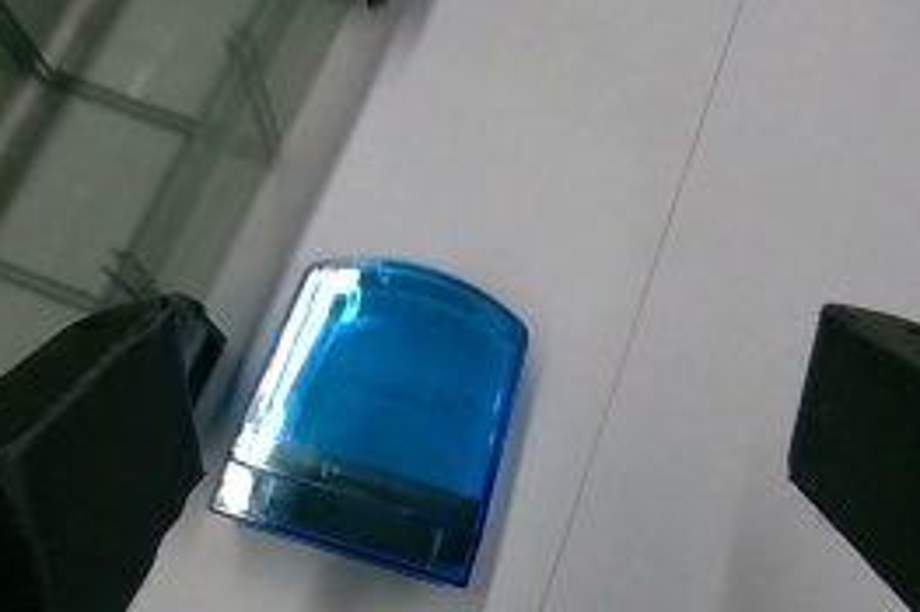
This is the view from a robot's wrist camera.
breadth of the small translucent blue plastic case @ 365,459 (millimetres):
47
